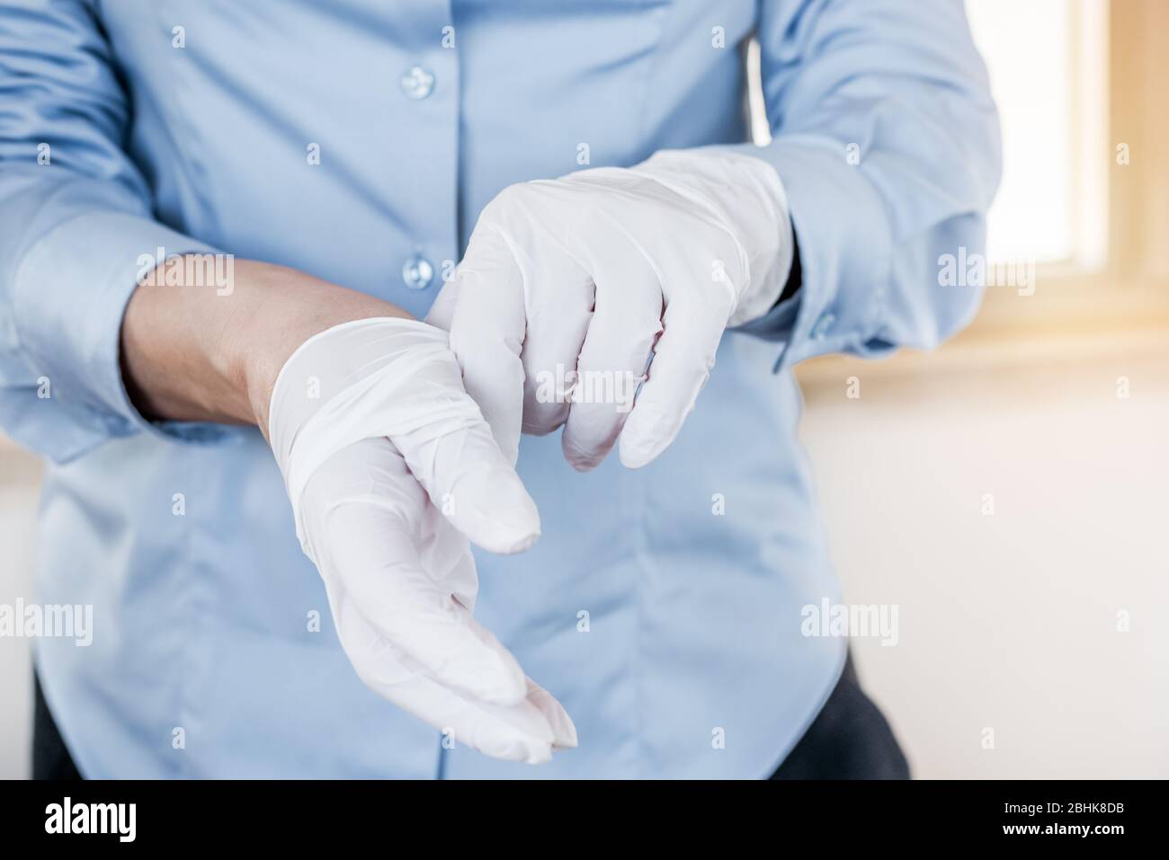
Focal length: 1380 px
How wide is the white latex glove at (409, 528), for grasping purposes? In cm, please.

8.1 cm.

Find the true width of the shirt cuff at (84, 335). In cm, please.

11.1 cm.

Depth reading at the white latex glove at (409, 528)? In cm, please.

50.4 cm.

